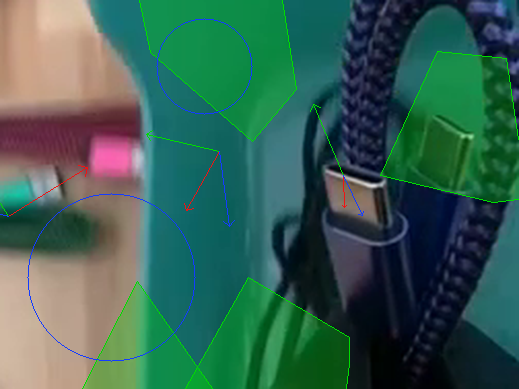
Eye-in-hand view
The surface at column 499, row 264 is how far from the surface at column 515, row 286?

0.4 inches

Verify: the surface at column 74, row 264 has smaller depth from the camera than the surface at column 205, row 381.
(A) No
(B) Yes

(A) No

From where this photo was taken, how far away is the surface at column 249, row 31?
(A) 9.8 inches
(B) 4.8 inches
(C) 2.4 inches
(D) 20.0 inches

(A) 9.8 inches

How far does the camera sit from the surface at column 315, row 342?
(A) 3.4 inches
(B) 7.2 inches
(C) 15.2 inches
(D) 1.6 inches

(A) 3.4 inches

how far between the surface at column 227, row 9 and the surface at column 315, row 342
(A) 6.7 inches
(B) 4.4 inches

(A) 6.7 inches

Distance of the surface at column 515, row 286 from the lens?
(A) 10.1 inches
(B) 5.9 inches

(A) 10.1 inches

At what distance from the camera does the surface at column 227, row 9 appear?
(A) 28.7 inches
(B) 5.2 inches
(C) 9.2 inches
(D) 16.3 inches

(C) 9.2 inches

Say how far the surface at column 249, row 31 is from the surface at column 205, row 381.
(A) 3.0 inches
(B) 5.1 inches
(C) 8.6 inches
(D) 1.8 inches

(B) 5.1 inches

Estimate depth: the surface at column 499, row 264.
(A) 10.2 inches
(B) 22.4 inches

(A) 10.2 inches

